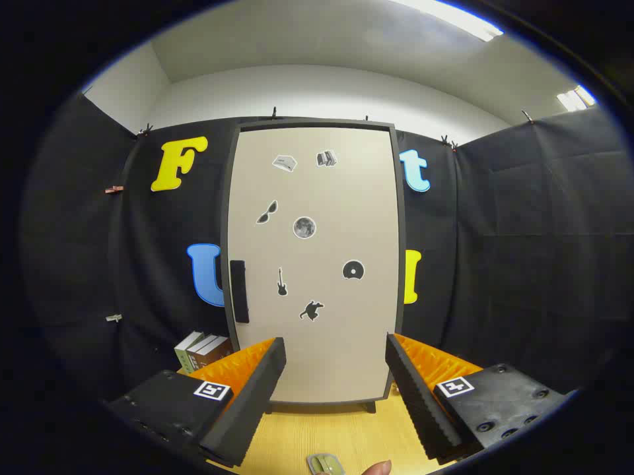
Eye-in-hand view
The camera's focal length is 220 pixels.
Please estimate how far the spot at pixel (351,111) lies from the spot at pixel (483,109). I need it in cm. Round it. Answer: roughly 137cm
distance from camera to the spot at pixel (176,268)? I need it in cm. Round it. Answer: It's about 86cm away.
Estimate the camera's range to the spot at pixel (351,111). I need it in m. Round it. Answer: I'd estimate 1.12m.
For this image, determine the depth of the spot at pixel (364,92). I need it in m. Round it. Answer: It's roughly 1.13m from the lens.
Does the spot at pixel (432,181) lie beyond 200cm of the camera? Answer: no
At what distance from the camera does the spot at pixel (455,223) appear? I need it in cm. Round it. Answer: Around 101cm.
